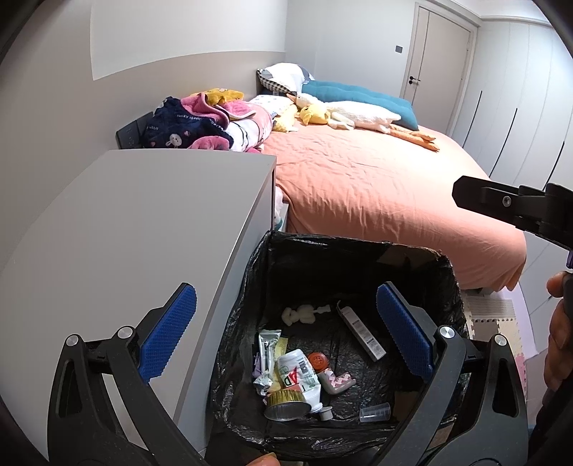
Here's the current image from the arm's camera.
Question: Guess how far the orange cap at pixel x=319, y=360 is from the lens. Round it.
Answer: 39 cm.

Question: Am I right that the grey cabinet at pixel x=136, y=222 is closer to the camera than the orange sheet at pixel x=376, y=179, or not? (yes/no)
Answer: yes

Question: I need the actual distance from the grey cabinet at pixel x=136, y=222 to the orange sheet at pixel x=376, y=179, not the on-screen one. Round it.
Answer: It comes to 93 cm.

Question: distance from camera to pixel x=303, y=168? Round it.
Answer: Approximately 92 cm.

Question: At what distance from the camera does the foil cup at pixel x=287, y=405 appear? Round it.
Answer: Roughly 29 cm from the viewpoint.

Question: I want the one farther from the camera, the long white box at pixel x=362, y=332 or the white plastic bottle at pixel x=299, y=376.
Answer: Looks like the long white box.

